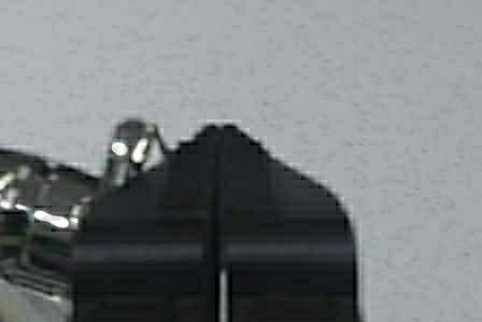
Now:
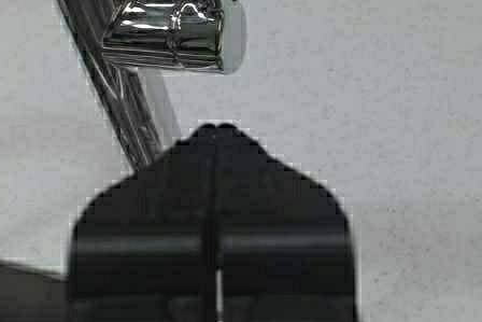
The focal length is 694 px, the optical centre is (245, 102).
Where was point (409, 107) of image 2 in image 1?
[364, 172]
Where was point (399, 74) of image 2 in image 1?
[353, 119]
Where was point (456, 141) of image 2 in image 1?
[422, 232]
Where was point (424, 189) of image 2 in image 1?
[378, 305]
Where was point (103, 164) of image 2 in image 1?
out of view
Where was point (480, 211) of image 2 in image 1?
out of view
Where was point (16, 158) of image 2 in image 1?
out of view
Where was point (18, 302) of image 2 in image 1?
out of view
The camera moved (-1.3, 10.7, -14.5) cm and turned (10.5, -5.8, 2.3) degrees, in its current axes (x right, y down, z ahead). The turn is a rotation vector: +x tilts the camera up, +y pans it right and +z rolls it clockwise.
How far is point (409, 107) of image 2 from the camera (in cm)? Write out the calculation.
Same point in image 1: (364, 172)
Lens distortion: small
Corrected for the turn = (364, 172) rotated by (-10.5, 5.8, -2.3) degrees = (449, 301)
Shift in y = 301 - 107 = 194 px
Pixels from centre = 301 - 102 = 199 px
Depth = (focal length * move down - pixels from centre * move ahead) / shift = (694 * 10.7 - 199 * (-14.5)) / 194 = (7425.8 - (-2885.5)) / 194 = 10311.3 / 194 = 53.2 cm
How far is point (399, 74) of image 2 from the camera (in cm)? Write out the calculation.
Same point in image 1: (353, 119)
Lens distortion: small
Corrected for the turn = (353, 119) rotated by (-10.5, 5.8, -2.3) degrees = (433, 244)
Shift in y = 244 - 74 = 170 px
Pixels from centre = 244 - 102 = 142 px
Depth = (focal length * move down - pixels from centre * move ahead) / shift = (694 * 10.7 - 142 * (-14.5)) / 170 = (7425.8 - (-2059)) / 170 = 9484.8 / 170 = 55.8 cm
